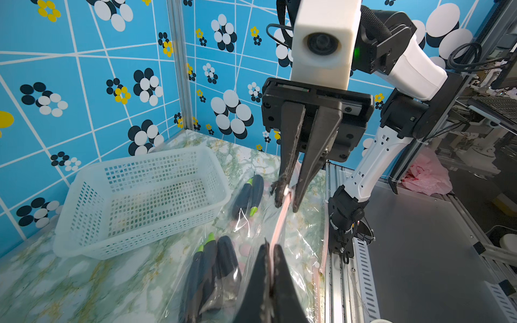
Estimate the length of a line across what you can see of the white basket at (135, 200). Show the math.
Real span: about 25.5 cm
Edge pixels: (119, 158), (150, 242)
Span in the image = sqrt((150 - 119)^2 + (242 - 158)^2) = 90 px
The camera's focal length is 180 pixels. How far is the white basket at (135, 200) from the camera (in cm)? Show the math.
Distance = focal length * real span / span in the image = 180 * 25.5 / 90 = 51.0 cm
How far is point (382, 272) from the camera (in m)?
0.507
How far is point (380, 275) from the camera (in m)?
0.500
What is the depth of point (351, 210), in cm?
49.8
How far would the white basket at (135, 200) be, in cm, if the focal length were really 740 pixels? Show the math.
Distance = focal length * real span / span in the image = 740 * 25.5 / 90 = 209.7 cm
